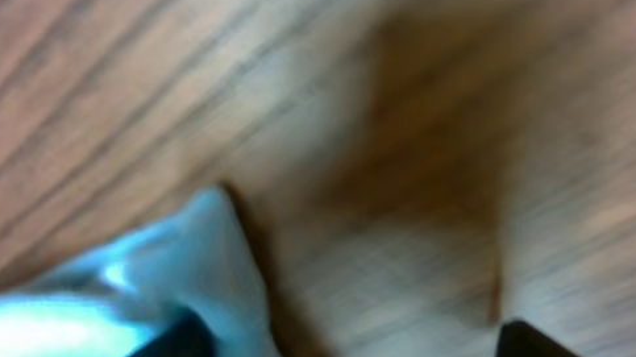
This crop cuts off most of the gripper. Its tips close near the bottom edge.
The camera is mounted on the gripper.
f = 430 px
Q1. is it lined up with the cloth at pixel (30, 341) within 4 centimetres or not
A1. No.

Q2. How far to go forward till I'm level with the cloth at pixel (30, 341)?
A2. Close to 0.011 metres.

